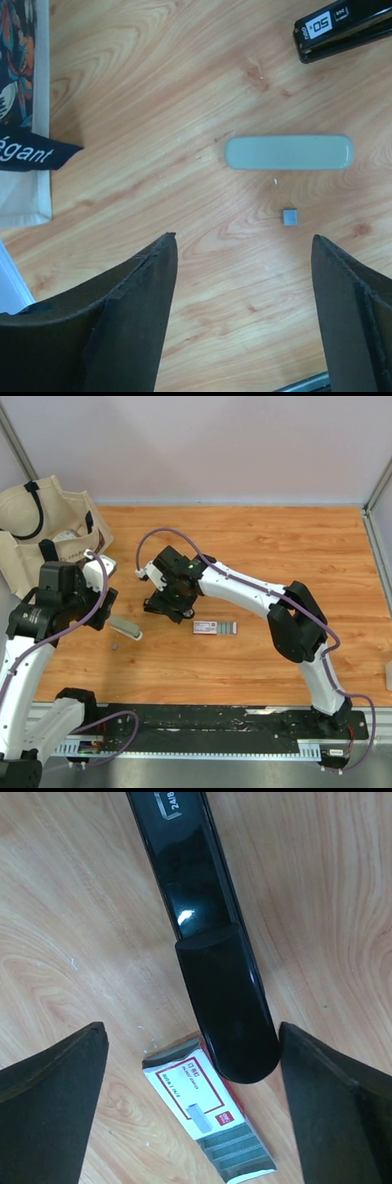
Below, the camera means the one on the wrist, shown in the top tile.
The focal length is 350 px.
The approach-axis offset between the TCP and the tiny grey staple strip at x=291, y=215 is 112 mm.
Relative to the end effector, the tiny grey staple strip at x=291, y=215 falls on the right.
